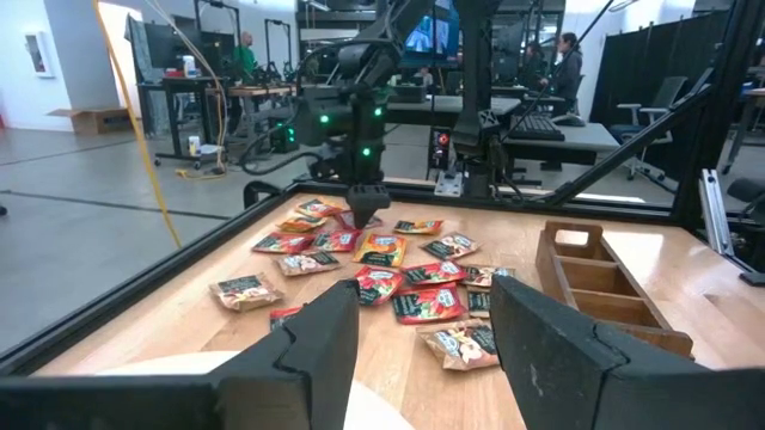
left or right from the fingertips to the red strawberry sachet at <442, 272> = right
the red tea sachet at <428, 305> along-axis offset from fingertips = 0.266m
Own-frame vertical gripper shift toward the red tea sachet at <428, 305> = down
